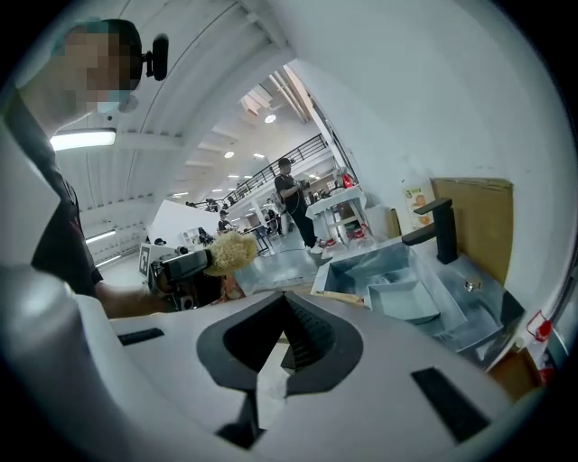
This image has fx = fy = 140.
Seen from the camera, of the surface at (327, 162) and the surface at (222, 113) the further one is the surface at (327, 162).
Seen from the camera, of the scrubber seen at (229, 251) and the surface at (285, 115) the further one is the surface at (285, 115).
Seen from the camera, of the surface at (256, 124) and the surface at (181, 147) the further one is the surface at (256, 124).
Seen from the camera, of the surface at (311, 207) and the surface at (289, 108) the further one is the surface at (289, 108).
The distance separating the surface at (222, 113) and the scrubber seen at (229, 251) is roughly 6.8 feet.
As the crow flies, the surface at (256, 124) to the surface at (289, 108) is 5.2 feet.
